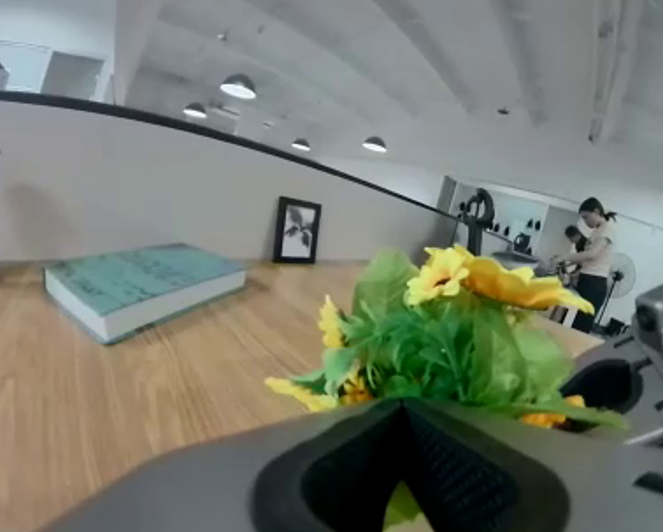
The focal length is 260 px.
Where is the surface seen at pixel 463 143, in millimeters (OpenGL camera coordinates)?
(2627, 2602, -4697)

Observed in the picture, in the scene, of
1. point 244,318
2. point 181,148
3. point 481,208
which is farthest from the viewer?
point 481,208

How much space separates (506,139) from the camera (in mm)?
4185

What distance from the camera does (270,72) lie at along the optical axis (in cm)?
452.5

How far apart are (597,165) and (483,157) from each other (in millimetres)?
2244

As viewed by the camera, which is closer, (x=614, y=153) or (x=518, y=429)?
(x=518, y=429)

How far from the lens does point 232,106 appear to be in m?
5.437

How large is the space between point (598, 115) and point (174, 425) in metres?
5.035

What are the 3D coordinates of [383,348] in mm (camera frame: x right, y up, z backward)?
(23, -39, -118)

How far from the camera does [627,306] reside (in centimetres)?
299.3

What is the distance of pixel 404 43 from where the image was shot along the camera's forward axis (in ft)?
10.173

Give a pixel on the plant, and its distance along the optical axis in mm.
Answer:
(449, 336), 113 mm

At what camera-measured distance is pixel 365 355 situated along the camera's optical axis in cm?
12.0

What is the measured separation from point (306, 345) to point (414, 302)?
212mm

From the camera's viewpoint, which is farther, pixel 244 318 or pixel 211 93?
pixel 211 93

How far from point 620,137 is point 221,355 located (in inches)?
229.23

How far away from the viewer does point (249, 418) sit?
18.7 cm

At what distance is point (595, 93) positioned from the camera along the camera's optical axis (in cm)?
198.1
